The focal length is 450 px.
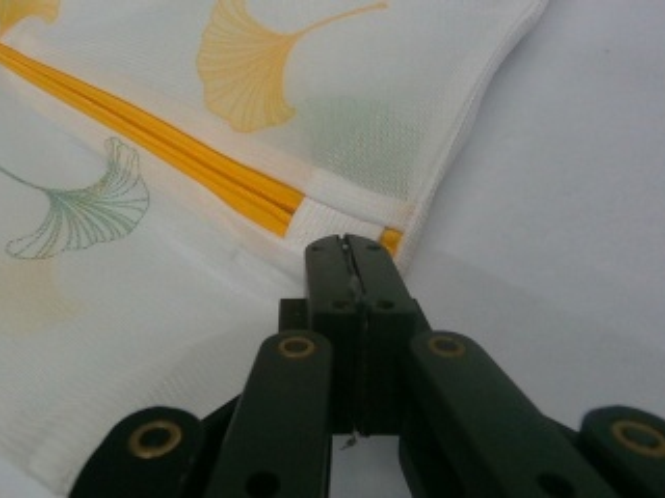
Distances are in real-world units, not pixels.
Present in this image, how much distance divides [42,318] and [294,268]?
7.8 cm

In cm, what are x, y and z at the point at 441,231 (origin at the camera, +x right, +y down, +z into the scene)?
(2.4, -0.4, 10.3)

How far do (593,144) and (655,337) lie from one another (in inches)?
1.75

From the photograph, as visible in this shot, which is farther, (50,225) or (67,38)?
(67,38)

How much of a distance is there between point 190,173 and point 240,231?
26 mm

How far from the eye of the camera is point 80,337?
11.3 centimetres

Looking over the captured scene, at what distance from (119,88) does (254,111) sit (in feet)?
0.204

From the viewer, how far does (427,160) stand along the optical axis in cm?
10.0

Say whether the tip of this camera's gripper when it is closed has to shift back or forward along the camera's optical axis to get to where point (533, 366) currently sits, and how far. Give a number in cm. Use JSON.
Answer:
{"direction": "back", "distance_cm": 2.0}

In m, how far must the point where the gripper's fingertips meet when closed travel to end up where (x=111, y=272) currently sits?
0.063

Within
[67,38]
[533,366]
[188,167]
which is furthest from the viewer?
[67,38]

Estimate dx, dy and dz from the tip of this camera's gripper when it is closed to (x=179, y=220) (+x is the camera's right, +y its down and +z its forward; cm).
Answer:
(-4.2, -1.4, 0.4)

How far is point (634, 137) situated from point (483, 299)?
5.1 centimetres

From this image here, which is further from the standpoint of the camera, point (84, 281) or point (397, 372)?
point (84, 281)

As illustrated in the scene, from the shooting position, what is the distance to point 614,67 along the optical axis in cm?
11.2

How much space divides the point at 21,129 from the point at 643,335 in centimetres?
20.2

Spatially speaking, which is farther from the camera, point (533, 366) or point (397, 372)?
point (533, 366)

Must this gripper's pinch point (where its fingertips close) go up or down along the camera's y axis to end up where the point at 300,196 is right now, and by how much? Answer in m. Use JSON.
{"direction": "up", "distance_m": 0.019}

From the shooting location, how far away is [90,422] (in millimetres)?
99

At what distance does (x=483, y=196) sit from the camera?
10.8cm

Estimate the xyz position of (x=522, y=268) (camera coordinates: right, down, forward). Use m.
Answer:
(0.041, 0.004, 0.100)

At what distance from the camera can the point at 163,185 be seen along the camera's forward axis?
0.402 ft

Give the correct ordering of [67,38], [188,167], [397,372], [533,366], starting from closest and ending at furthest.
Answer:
1. [397,372]
2. [533,366]
3. [188,167]
4. [67,38]

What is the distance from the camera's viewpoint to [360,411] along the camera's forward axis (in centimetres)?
7.3

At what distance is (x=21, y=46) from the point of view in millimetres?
179

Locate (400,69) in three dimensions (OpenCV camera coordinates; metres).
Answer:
(0.016, -0.042, 0.108)

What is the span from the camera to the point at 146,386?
0.099 meters
